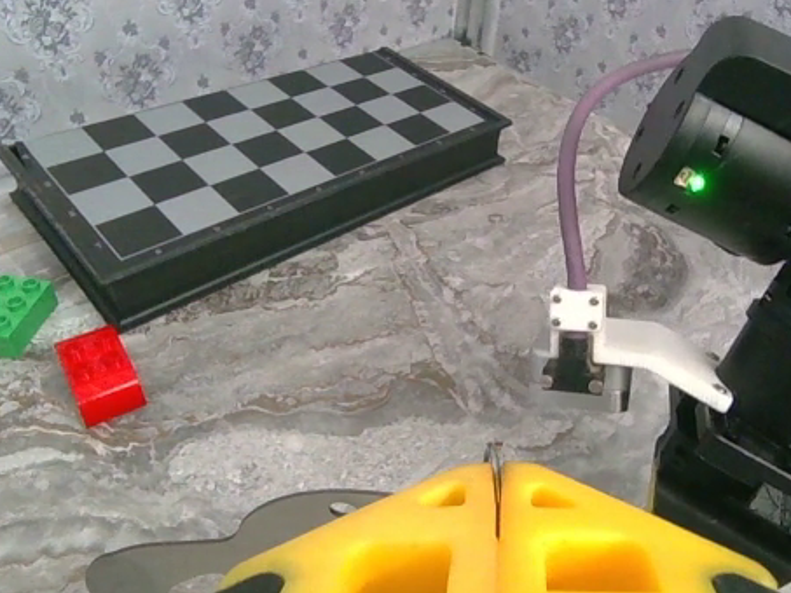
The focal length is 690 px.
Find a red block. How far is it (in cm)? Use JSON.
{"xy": [95, 360], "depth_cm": 38.1}
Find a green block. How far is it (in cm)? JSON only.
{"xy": [13, 309], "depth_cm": 40.1}
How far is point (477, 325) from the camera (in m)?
0.47
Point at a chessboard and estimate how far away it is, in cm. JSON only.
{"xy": [168, 203], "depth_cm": 46.3}
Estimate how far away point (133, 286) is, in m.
0.42
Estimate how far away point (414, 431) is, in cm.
39.8
